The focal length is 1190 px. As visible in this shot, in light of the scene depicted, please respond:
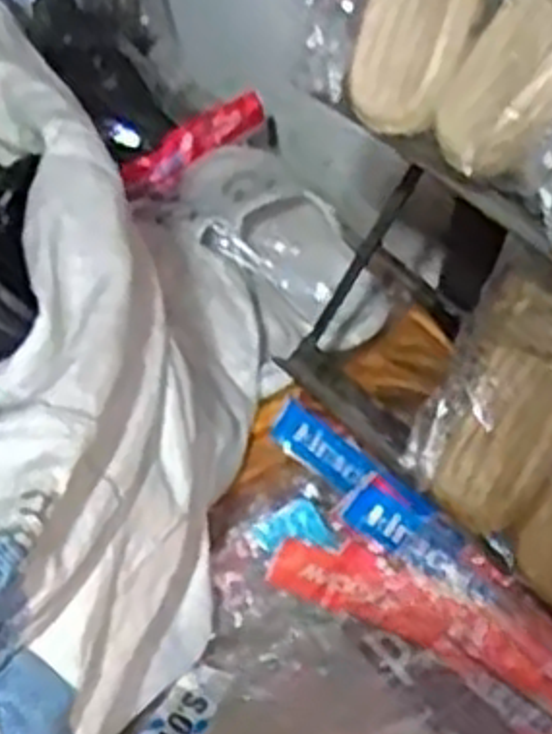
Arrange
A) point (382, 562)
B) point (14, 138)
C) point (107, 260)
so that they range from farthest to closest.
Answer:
point (382, 562)
point (14, 138)
point (107, 260)

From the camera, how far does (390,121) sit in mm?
741

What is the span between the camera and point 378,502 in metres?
0.897

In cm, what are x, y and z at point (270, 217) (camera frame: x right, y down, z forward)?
(-0.6, -13.8, 112.2)

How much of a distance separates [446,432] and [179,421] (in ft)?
0.655

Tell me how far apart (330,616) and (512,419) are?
0.190 m

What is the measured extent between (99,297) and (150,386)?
0.073m

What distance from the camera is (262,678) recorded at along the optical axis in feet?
2.728

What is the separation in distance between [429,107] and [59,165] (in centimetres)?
22.6

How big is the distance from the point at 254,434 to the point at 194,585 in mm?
191

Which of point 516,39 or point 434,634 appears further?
point 434,634

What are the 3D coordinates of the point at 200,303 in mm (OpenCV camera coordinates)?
(-63, -52, 989)

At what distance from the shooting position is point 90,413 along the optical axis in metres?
0.635

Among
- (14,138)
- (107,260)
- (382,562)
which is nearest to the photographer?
(107,260)

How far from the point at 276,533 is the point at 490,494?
164mm

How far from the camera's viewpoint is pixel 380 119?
743 millimetres

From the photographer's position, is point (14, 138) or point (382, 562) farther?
point (382, 562)

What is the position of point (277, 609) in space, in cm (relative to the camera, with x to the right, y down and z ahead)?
(0.1, 17.8, 86.9)

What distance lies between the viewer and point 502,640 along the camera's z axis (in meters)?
0.841

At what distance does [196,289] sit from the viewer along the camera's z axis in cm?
99.0

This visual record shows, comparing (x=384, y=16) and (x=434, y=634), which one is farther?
(x=434, y=634)

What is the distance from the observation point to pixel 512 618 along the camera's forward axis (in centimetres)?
85.1

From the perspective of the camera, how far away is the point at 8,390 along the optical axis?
643 mm
